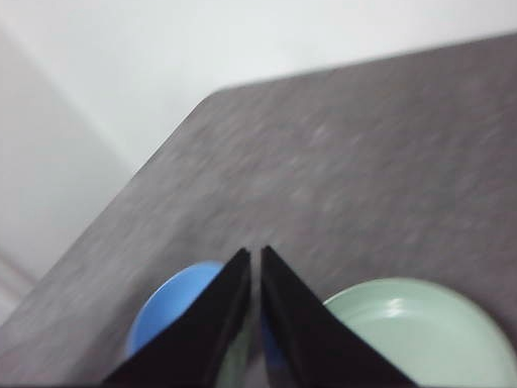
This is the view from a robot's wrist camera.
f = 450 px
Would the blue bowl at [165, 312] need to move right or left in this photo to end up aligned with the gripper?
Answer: right
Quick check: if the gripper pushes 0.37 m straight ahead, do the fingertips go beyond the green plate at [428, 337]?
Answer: yep
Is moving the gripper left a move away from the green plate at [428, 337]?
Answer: yep
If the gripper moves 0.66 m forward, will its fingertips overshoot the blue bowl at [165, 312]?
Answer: yep
